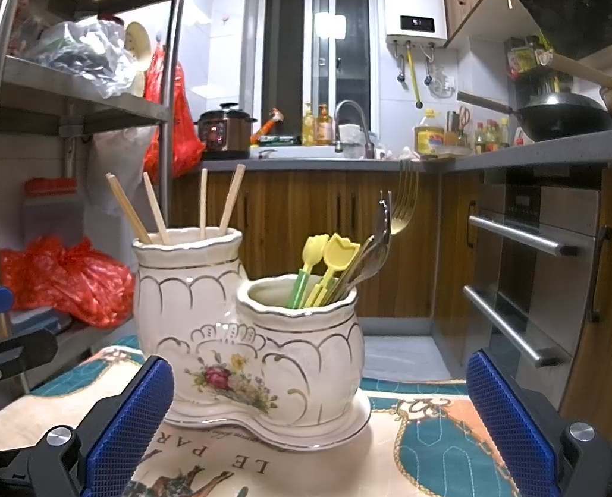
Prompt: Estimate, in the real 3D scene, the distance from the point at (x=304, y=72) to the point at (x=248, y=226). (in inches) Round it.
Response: 45in

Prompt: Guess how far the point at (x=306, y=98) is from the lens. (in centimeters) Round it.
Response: 213cm

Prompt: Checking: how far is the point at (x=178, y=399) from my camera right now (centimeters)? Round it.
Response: 25cm

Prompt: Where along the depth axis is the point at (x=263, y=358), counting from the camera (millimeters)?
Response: 216mm

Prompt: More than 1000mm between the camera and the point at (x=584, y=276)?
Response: nope

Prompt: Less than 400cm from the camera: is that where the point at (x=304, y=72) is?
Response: yep

